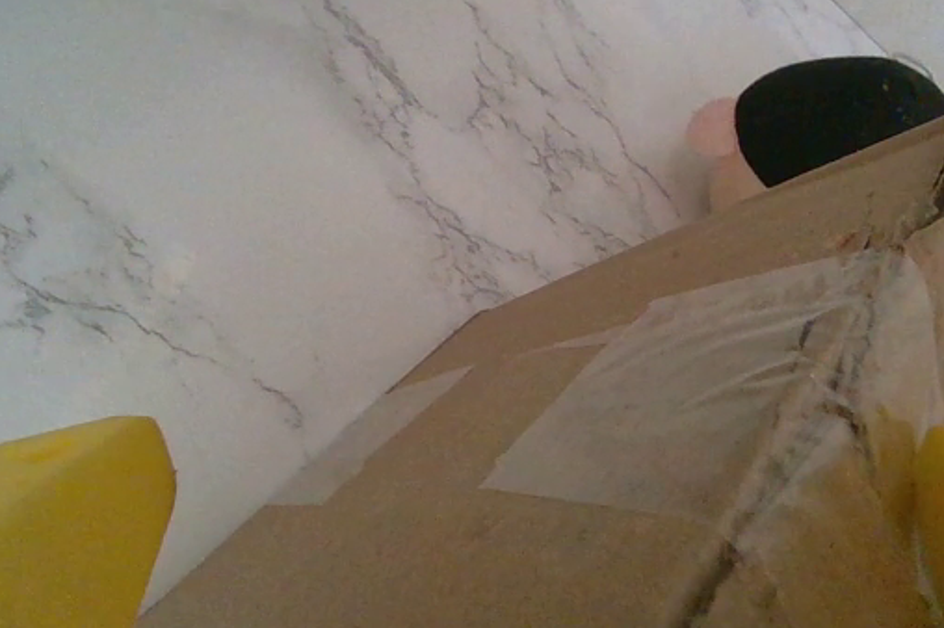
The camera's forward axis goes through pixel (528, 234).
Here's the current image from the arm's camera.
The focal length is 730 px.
From the gripper's fingertips, what is the position of the soft toy, in mm? Axes: x right, y up, z forward. Answer: (100, 73, 169)
